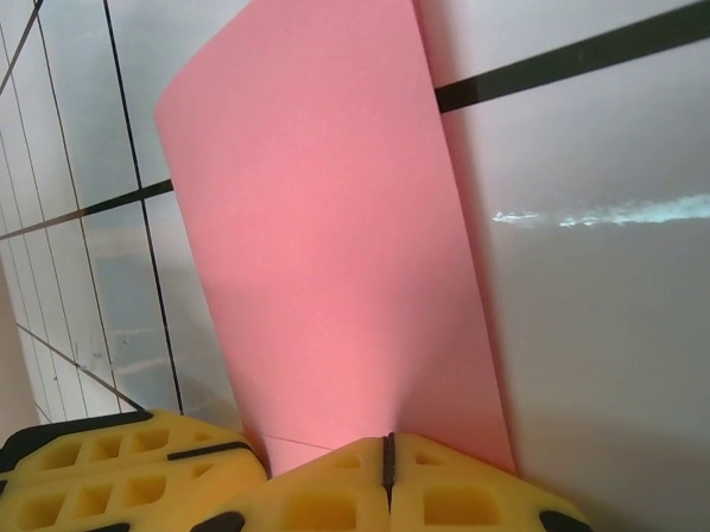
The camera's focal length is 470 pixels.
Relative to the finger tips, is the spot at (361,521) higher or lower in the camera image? lower
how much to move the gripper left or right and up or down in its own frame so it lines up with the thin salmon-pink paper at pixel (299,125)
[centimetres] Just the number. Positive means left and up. (+1.9, +6.0)
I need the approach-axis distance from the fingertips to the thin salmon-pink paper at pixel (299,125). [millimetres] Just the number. 33
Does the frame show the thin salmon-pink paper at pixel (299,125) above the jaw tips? yes
